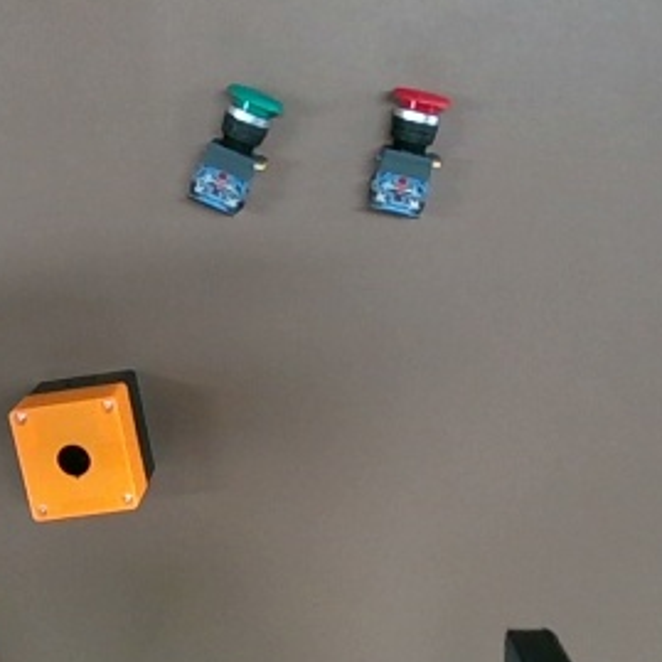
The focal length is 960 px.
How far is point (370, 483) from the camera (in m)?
0.681
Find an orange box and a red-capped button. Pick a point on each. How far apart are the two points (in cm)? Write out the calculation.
Orange box: pixel (77, 431), depth ≈ 61.6 cm
Red-capped button: pixel (412, 99), depth ≈ 59.7 cm
Difference in the image plane ≈ 30.0 cm
Depth difference = 61.6 − 59.7 = 1.9 cm
Distance = √(difference in the image plane² + depth difference²) = √(30.0² + 1.9²) = 30.1 cm
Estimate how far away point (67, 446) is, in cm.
61.8
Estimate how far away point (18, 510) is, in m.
0.699
